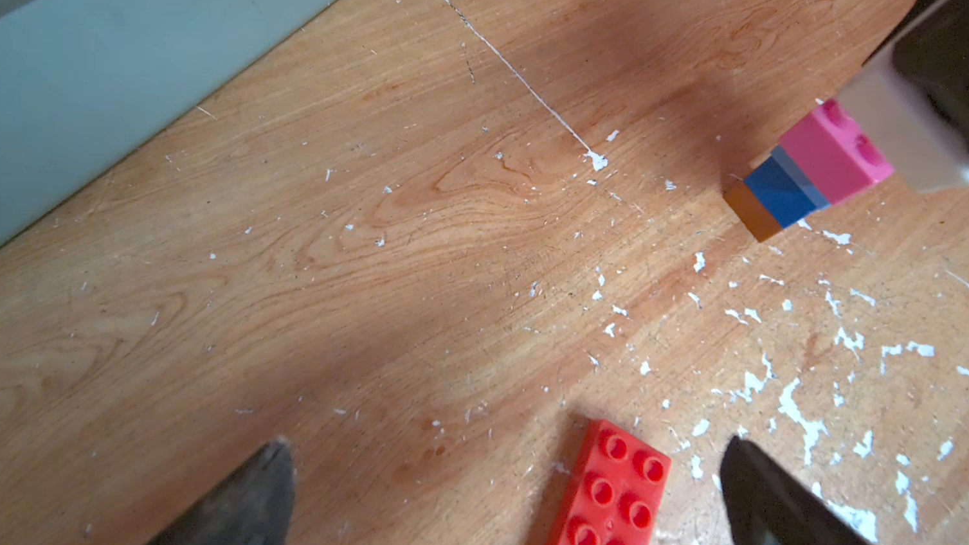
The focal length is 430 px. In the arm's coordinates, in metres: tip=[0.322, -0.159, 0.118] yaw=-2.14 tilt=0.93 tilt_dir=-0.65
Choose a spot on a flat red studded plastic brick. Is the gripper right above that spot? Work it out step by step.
Flat red studded plastic brick: pixel (604, 517)
Spot straight below the gripper: (478, 454)
Offset right in the picture ≈ 0.048 m
Offset up in the picture ≈ -0.020 m
Picture right, in the arm's axes = (cos(yaw), sin(yaw)) = (cos(-2.14), sin(-2.14)) = (-0.539, -0.842)
Picture up, in the arm's axes = (-sin(yaw), cos(yaw)) = (0.842, -0.539)
Move = offset right * picture right + offset up * picture up = 0.048 * (-0.539, -0.842) + (-0.020) * (0.842, -0.539) = (-0.043, -0.030) m
New position = tip + move = (0.322, -0.159) + (-0.043, -0.030) = (0.279, -0.189) m
Length of the move = sqrt((-0.043)^2 + (-0.030)^2) = 0.052 m
Lined up (within 0.02 m)? 0.052 >= 0.02, so no
